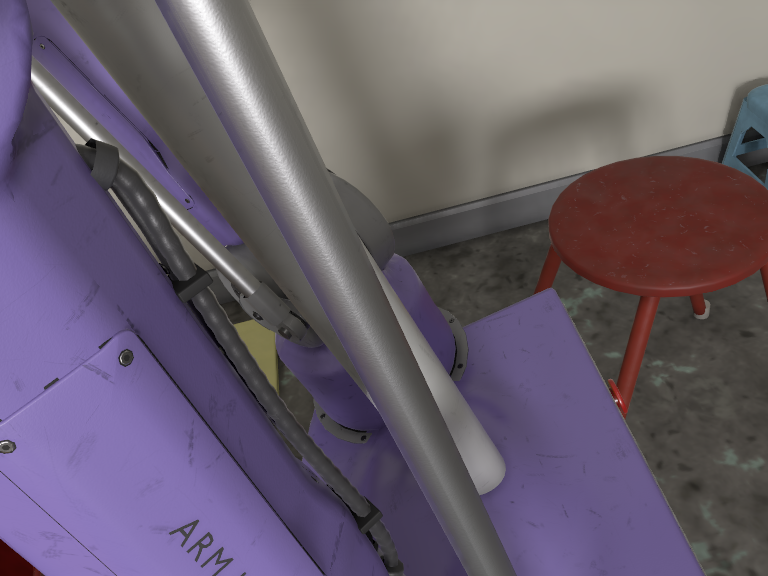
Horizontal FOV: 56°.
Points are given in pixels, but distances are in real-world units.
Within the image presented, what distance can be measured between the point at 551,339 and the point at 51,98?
0.442m

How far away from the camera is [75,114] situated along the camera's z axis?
1.463ft

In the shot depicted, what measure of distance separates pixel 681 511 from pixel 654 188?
517 mm

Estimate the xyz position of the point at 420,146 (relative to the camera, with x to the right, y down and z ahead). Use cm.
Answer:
(8.2, -31.7, 161.1)

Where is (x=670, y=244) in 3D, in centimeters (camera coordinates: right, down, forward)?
(38.3, -5.8, 96.2)

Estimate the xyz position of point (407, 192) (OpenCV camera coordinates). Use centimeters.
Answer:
(5.5, -22.3, 168.2)

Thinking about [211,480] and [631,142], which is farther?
[631,142]

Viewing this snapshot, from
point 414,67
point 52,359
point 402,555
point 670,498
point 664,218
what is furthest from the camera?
point 414,67

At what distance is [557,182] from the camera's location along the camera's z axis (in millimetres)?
1716

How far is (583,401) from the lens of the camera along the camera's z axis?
59.0 cm

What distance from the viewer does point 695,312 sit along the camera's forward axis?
1.426 metres

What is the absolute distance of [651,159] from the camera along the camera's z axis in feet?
3.654

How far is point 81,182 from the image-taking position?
0.569 feet

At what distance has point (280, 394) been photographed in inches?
59.84

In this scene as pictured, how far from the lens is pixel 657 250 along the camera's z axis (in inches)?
37.74

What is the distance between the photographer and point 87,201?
0.174 metres

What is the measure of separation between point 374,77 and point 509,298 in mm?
557

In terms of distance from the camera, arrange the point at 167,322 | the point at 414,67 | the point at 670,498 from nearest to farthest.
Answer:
the point at 167,322
the point at 670,498
the point at 414,67

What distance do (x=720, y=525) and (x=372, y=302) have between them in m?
1.150

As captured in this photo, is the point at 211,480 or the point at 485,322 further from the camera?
the point at 485,322

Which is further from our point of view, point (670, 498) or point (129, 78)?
point (670, 498)

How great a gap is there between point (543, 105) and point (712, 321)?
581 millimetres

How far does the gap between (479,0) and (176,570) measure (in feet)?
4.608
